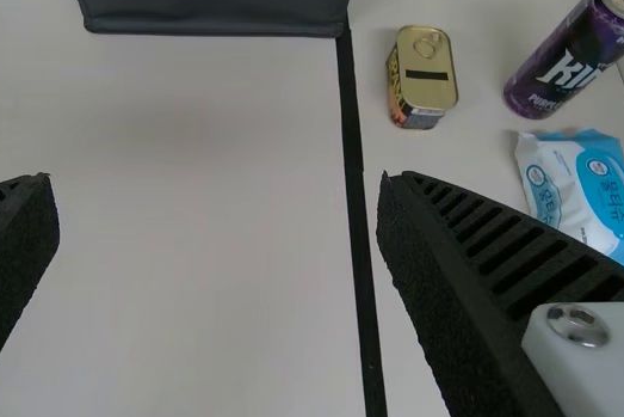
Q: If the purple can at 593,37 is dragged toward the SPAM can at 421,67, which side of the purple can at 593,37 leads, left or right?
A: left
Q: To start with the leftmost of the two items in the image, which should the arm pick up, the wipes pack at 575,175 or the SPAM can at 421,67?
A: the SPAM can
